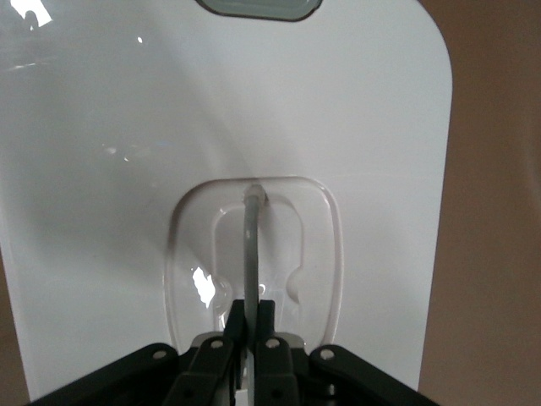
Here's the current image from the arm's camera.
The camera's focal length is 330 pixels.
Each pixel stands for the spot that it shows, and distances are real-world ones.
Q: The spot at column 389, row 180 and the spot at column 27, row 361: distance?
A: ~22.8 centimetres
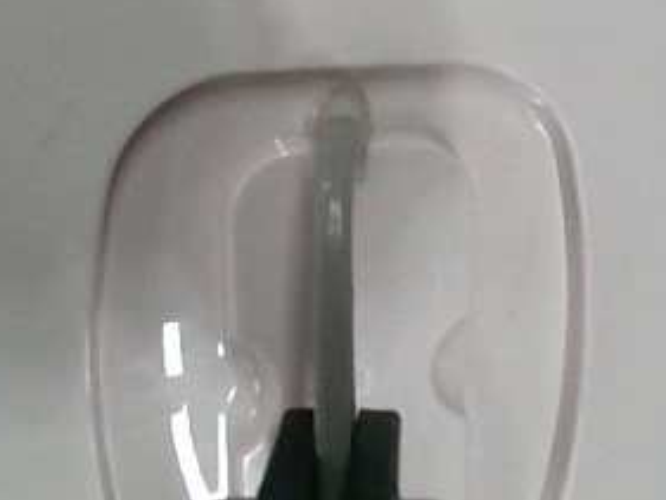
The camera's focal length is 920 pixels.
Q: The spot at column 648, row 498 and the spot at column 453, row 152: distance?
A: ~10.4 centimetres
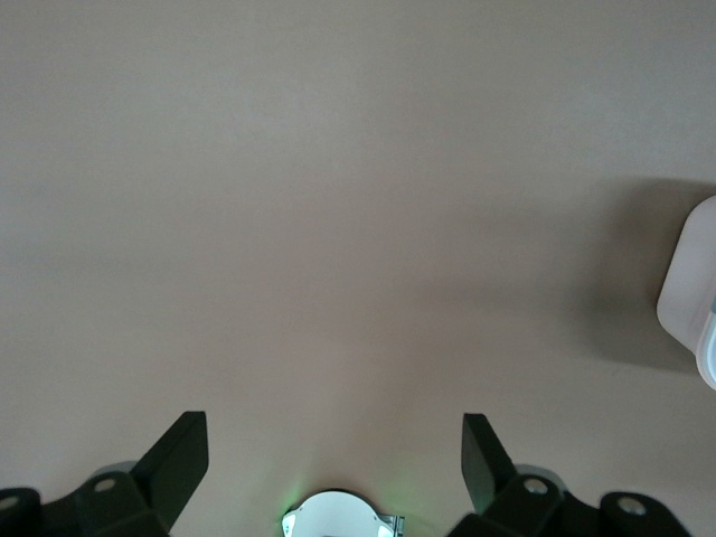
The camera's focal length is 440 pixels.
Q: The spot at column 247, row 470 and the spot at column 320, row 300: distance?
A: ~34.1 centimetres
